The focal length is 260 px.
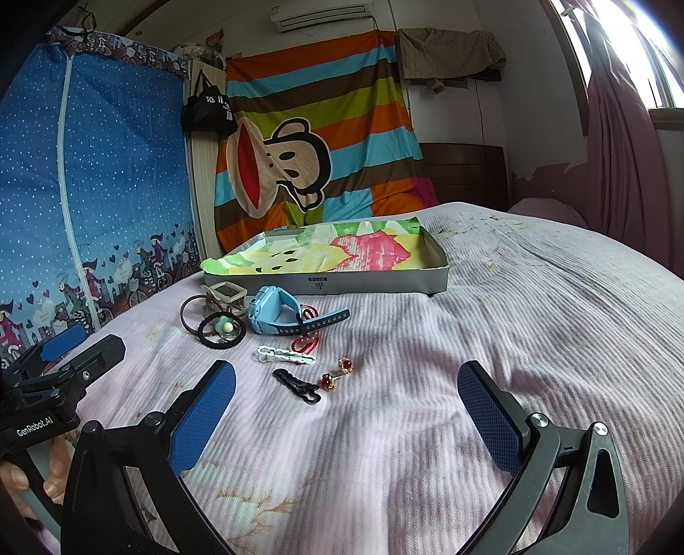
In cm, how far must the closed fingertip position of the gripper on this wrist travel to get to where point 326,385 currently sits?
8.4

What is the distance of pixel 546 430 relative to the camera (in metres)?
0.053

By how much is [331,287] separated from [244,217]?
127.6 centimetres

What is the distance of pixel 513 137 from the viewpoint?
50.49 inches

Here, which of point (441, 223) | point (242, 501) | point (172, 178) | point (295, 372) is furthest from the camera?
point (172, 178)

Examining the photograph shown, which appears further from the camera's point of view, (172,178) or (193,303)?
(172,178)

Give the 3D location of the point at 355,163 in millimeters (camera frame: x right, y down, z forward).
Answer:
(68, -760, 1472)

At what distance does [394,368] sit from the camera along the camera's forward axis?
0.206 metres

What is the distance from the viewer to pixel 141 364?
204mm

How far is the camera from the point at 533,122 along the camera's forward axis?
3.307 feet

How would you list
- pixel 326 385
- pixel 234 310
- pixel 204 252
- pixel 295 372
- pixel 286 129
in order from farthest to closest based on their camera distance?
pixel 286 129, pixel 204 252, pixel 234 310, pixel 295 372, pixel 326 385

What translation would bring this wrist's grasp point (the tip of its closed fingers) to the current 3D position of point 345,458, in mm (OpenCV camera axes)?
(0, 64, 3)

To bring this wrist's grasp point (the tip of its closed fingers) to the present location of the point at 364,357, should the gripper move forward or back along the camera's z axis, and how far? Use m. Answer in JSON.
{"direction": "forward", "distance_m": 0.091}

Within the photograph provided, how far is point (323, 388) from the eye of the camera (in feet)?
0.661

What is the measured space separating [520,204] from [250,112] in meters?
1.700

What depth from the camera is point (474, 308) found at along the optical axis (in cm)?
23.6

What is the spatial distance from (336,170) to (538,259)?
4.665 ft

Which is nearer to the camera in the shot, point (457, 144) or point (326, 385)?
point (326, 385)

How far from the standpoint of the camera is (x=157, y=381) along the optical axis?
186 mm

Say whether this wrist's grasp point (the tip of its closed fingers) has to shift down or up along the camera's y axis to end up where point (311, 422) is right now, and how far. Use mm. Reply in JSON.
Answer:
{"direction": "down", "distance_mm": 57}

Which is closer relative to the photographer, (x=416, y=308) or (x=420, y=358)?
(x=420, y=358)

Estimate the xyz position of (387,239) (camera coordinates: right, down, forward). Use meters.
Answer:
(0.085, -0.094, 0.497)

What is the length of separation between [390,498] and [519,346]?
0.513ft

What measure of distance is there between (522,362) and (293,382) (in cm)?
18.9

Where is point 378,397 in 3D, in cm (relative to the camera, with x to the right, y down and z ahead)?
(2.6, 8.1, 18.3)

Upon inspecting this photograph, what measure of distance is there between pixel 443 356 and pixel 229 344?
20.3 centimetres

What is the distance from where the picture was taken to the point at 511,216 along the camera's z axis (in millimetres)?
487
